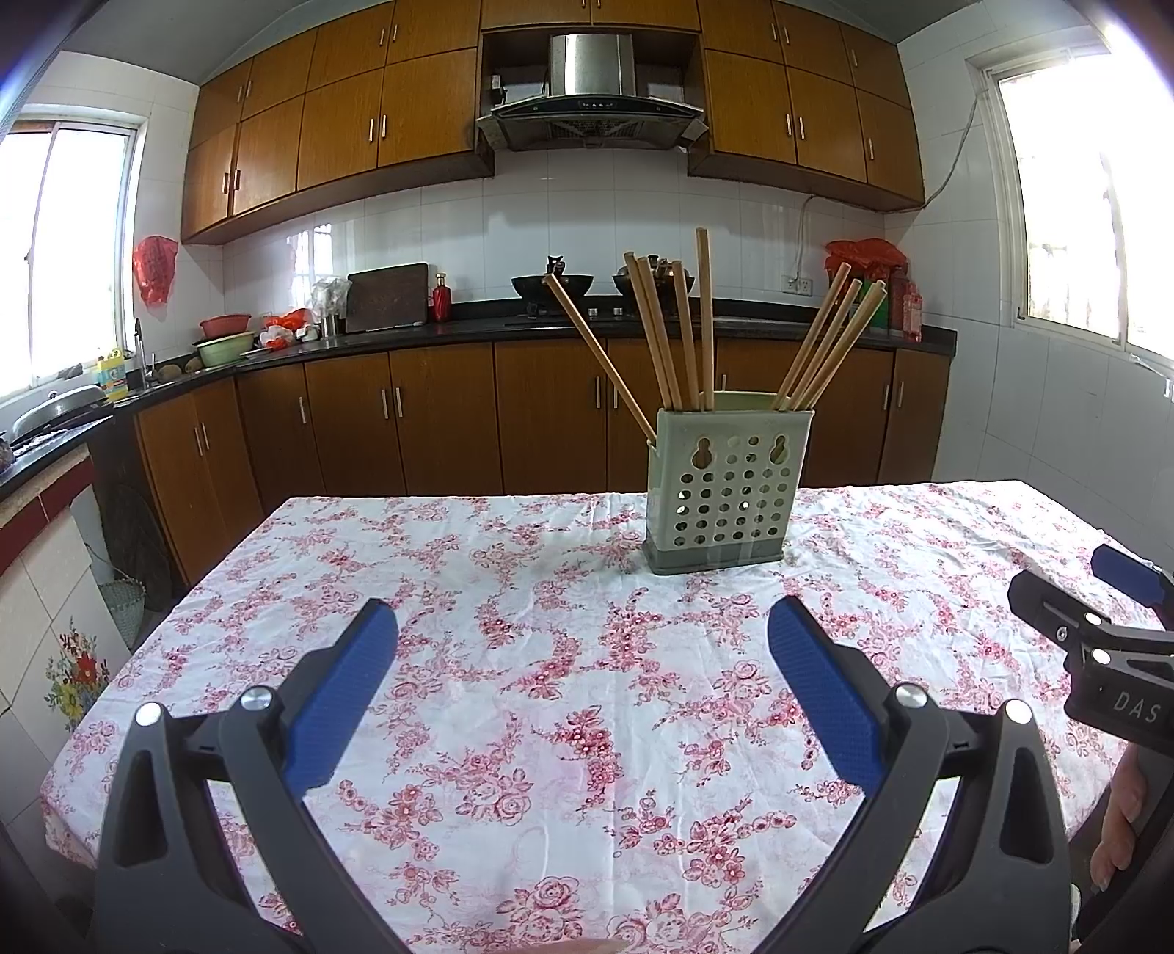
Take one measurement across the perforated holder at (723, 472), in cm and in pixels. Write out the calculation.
True size ≈ 15.7 cm
Edge pixels: (724, 566), (733, 392)
Apparent size = √((733 - 724)² + (566 - 392)²) = 174 px
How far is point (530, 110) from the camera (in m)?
1.249
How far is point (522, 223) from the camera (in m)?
1.816
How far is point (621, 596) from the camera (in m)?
0.356
